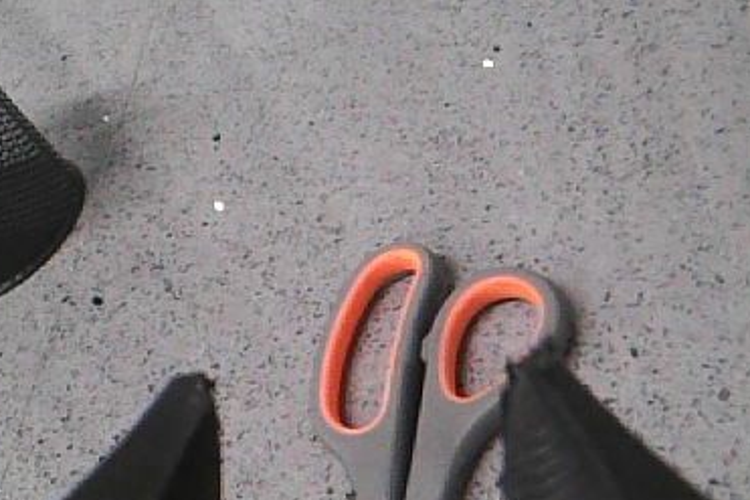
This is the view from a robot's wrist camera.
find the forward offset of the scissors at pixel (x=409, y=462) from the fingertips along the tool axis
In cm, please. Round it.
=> Approximately 13 centimetres.
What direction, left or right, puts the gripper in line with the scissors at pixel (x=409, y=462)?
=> I'd say right.
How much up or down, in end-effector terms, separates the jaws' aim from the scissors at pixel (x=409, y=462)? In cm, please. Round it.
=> Looks like 10 centimetres down.
